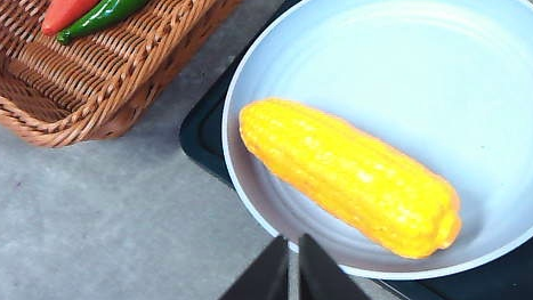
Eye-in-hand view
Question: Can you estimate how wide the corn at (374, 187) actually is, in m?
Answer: 0.044 meters

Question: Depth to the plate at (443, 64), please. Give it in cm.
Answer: 31.7 centimeters

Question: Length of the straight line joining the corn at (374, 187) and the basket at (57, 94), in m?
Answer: 0.254 meters

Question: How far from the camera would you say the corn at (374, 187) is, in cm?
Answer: 23.9 centimeters

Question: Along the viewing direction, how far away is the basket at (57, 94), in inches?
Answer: 14.8 inches

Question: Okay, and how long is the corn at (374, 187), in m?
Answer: 0.131 meters

